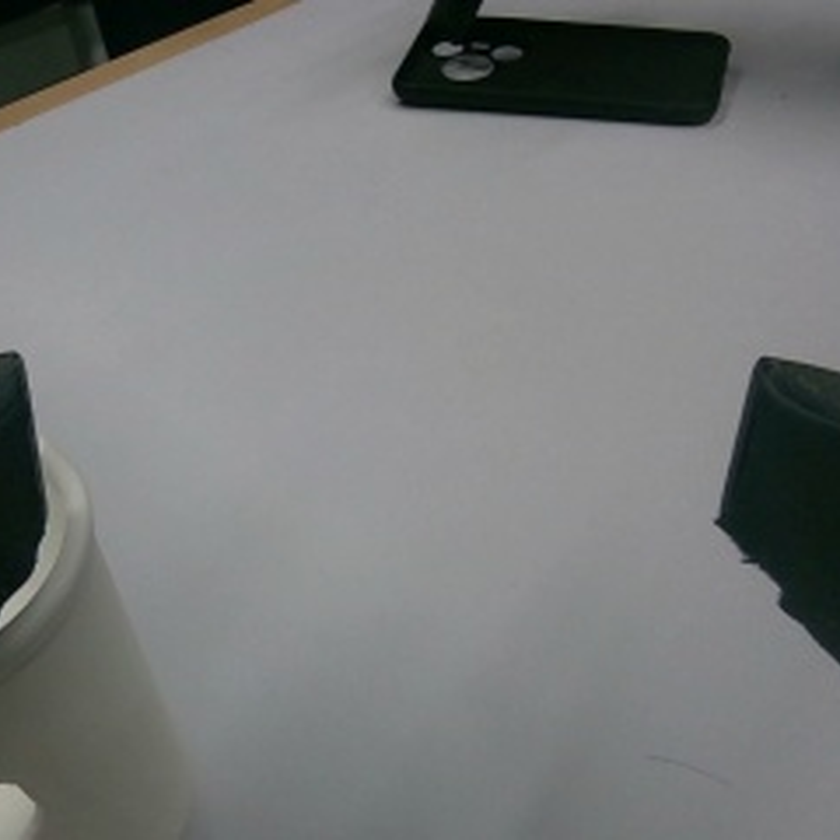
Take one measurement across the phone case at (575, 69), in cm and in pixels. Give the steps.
Physical size ≈ 16.8 cm
Opposite edges: (405, 57), (719, 80)
Size in pixels = √((719 − 405)² + (80 − 57)²) = 315 px
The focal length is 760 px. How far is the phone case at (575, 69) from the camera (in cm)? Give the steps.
Distance = focal length × physical size ÷ size in pixels = 760 × 16.8 ÷ 315 = 40.5 cm
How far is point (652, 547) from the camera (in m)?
0.199
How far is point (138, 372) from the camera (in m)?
0.275
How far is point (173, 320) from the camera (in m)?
0.296
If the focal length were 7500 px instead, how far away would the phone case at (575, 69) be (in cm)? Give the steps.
Distance = focal length × physical size ÷ size in pixels = 7500 × 16.8 ÷ 315 = 400.0 cm
